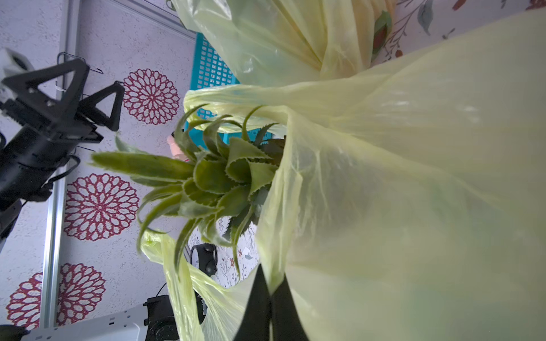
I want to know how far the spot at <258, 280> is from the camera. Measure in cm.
8.0 cm

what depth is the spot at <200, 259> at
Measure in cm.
51.9 cm

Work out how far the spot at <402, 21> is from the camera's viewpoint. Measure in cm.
19.9 cm

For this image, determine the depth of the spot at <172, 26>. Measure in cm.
64.1 cm

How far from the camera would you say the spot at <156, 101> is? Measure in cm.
66.2 cm

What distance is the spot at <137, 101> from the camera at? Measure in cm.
63.0 cm

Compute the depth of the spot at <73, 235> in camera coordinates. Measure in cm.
59.4 cm

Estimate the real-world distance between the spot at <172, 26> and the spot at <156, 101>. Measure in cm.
23.7 cm

